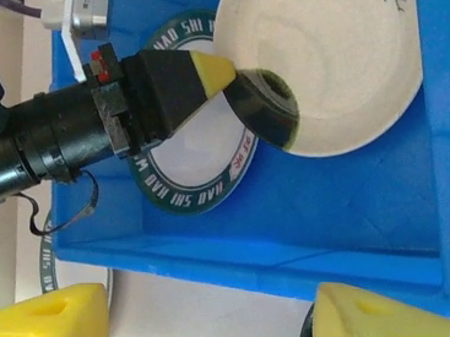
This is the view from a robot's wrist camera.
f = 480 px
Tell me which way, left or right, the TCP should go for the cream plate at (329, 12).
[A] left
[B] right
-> B
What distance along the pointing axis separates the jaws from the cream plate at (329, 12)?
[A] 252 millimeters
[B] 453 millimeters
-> A
